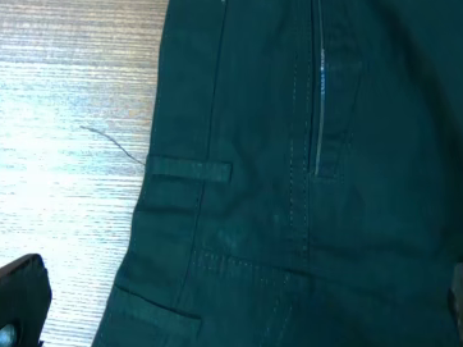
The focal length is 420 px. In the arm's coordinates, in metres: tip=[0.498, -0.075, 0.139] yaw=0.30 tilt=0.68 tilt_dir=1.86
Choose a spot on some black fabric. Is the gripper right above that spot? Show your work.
Black fabric: pixel (407, 123)
Spot straight below the gripper: (247, 245)
Error right in the picture ≈ 0.098 m
Error up in the picture ≈ 0.073 m
Picture right, in the arm's axes = (cos(yaw), sin(yaw)) = (cos(0.30), sin(0.30)) = (0.955, 0.296)
Picture up, in the arm's axes = (-sin(yaw), cos(yaw)) = (-0.296, 0.955)
Move = error right · picture right + error up · picture up = 0.098 · (0.955, 0.296) + 0.073 · (-0.296, 0.955) = (0.072, 0.099) m
New position = tip + move = (0.498, -0.075) + (0.072, 0.099) = (0.570, 0.024) m
Distance to move = √(0.072² + 0.099²) = 0.122 m
Lined up (within 0.02 m)? 0.122 ≥ 0.02, so no
